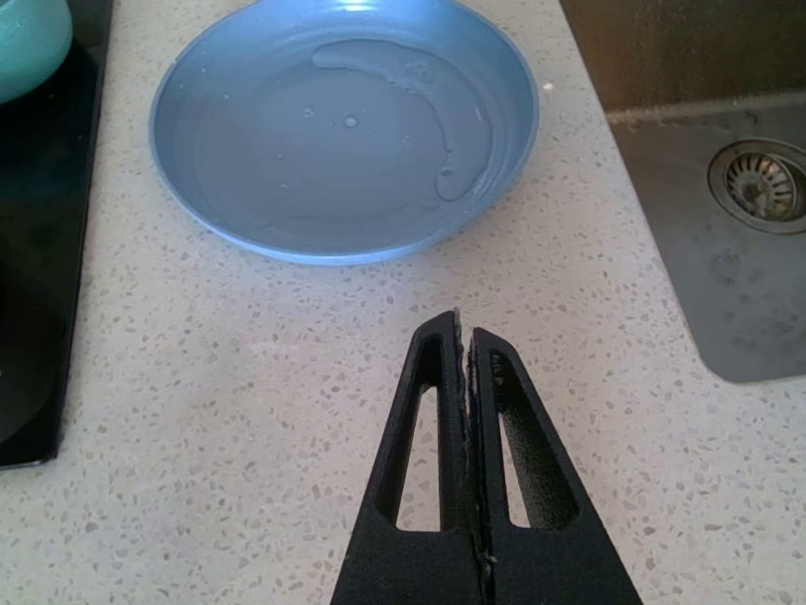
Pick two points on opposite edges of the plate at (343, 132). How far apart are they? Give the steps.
Physical size ≈ 20.2 cm
Edges: (150, 132), (536, 132)
Size in pixels = 536 − 150 = 386 px
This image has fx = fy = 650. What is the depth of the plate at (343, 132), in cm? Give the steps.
Distance from the camera = focal length × physical size ÷ size in pixels = 650 × 20.2 ÷ 386 = 34.0 cm
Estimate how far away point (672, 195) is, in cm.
62.6
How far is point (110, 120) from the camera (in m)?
0.387
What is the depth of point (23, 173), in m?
0.368
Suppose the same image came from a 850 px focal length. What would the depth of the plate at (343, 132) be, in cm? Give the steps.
Distance from the camera = focal length × physical size ÷ size in pixels = 850 × 20.2 ÷ 386 = 44.5 cm
